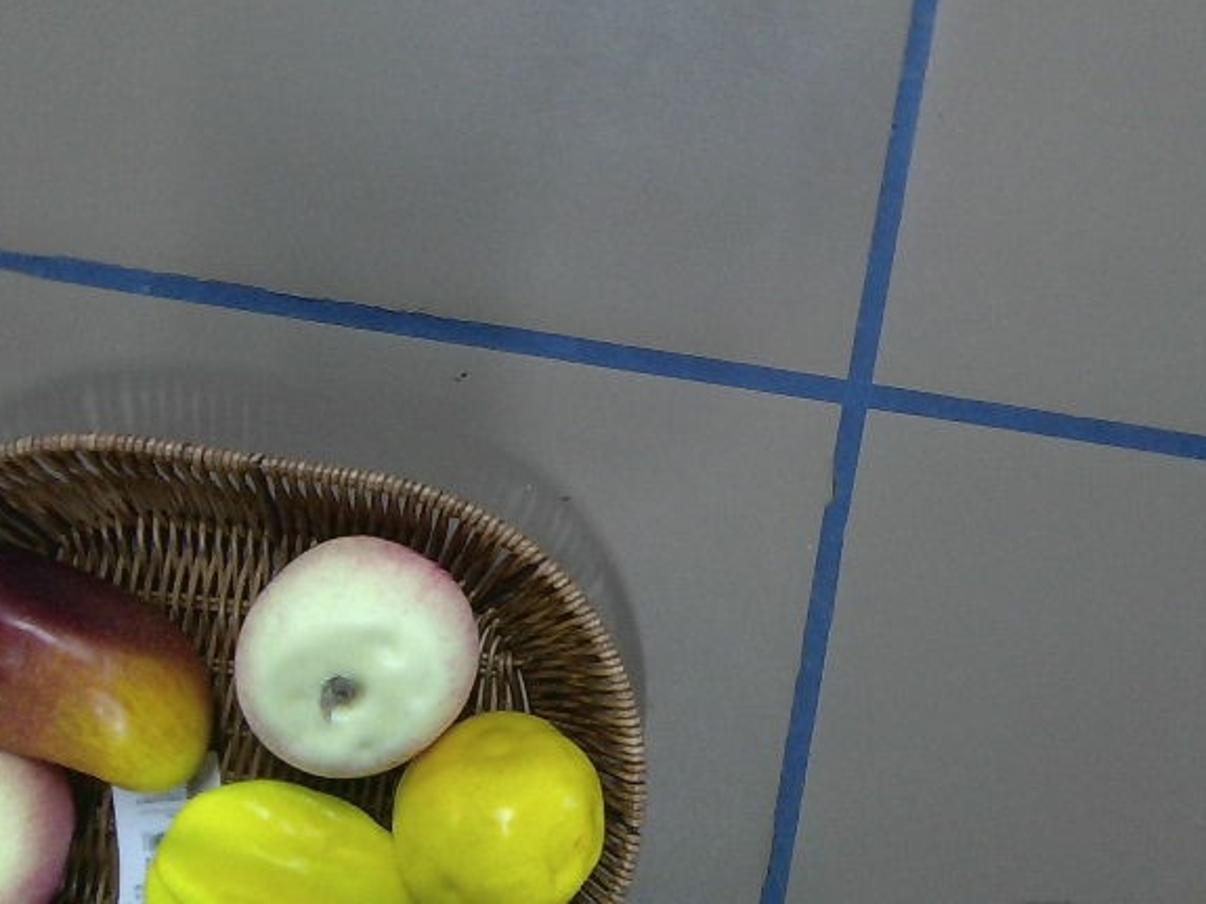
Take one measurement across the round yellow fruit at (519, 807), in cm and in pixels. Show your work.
Physical span ~ 7.0 cm
Edge pixels: (395, 807), (603, 807)
Apparent span = 603 - 395 = 208 px
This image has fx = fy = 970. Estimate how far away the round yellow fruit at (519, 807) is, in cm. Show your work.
Distance from the camera = focal length * physical span / apparent span = 970 * 7.0 / 208 = 32.6 cm
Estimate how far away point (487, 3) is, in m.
0.385
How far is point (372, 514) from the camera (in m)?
0.360
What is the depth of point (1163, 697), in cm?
40.0
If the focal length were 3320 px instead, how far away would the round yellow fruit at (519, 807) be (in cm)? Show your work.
Distance from the camera = focal length * physical span / apparent span = 3320 * 7.0 / 208 = 111.7 cm
